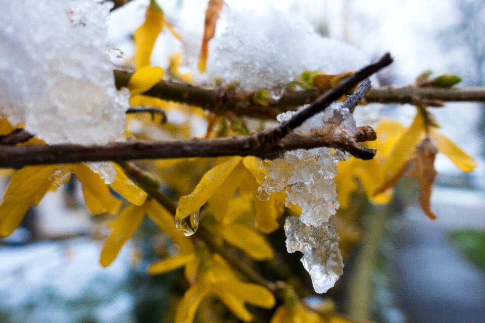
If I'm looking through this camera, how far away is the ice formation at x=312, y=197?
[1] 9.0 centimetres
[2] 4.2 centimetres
1
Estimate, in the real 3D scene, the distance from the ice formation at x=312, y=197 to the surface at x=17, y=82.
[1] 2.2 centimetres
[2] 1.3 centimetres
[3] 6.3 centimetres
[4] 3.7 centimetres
3
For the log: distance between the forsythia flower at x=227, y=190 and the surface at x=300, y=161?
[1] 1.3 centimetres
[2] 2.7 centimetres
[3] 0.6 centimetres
2
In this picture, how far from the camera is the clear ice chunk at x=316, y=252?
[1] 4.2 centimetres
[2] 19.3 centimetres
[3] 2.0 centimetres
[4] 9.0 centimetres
4
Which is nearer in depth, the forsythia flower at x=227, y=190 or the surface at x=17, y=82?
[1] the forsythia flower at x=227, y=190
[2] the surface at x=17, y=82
2
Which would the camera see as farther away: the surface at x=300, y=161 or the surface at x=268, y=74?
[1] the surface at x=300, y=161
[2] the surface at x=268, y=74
2
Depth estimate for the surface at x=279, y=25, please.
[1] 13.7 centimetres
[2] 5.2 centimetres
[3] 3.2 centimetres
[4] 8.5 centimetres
1
